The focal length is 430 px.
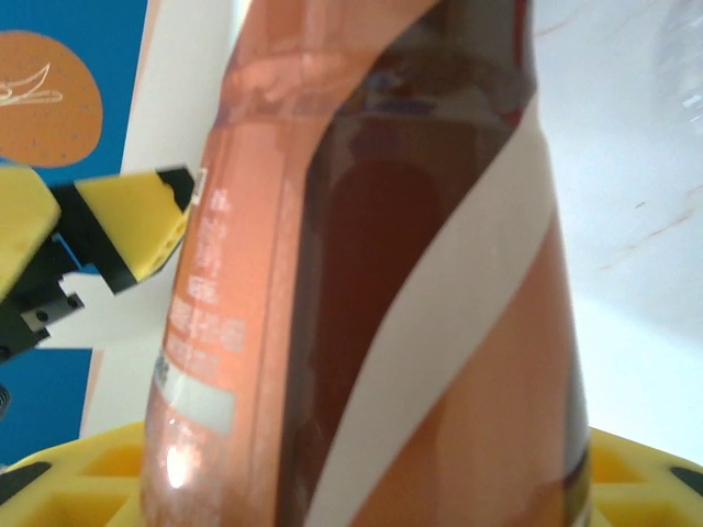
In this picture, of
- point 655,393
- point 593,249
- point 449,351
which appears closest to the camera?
point 449,351

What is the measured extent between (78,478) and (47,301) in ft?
0.580

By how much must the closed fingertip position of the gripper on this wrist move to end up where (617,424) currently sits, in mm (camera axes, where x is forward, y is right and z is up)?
(65, 99, -26)

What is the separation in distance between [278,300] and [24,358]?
75.6 cm

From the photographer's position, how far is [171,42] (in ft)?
1.935

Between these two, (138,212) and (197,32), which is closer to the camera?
(138,212)

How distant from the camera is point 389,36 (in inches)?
2.30

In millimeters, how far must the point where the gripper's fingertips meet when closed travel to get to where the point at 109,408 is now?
775

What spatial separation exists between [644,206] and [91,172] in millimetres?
646

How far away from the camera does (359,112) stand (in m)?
0.056

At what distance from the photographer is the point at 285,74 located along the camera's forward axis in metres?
0.059

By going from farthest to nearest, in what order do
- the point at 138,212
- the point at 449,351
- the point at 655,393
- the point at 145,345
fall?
1. the point at 145,345
2. the point at 138,212
3. the point at 655,393
4. the point at 449,351

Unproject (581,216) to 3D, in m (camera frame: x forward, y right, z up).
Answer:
(0.179, 0.097, 0.020)

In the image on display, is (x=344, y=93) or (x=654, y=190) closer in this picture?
(x=344, y=93)

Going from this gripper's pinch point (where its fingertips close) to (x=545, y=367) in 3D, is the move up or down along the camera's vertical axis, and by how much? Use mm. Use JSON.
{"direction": "up", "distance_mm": 20}

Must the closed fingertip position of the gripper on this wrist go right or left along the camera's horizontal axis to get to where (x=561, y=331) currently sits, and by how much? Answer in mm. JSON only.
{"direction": "right", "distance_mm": 29}

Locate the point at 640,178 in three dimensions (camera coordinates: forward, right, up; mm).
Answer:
(162, 110, 32)

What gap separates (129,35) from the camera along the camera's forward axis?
56.4cm

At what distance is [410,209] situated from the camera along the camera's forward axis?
0.054m

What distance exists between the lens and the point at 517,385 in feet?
0.178

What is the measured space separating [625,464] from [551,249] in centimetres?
3.4

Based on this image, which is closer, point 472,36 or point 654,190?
point 472,36

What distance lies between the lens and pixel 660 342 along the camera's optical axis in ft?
0.495

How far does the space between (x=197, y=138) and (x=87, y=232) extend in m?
0.474

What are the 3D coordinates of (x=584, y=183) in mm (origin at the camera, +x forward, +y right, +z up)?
(180, 99, 33)

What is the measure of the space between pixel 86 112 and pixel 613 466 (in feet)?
2.222

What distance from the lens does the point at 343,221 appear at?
0.054 metres
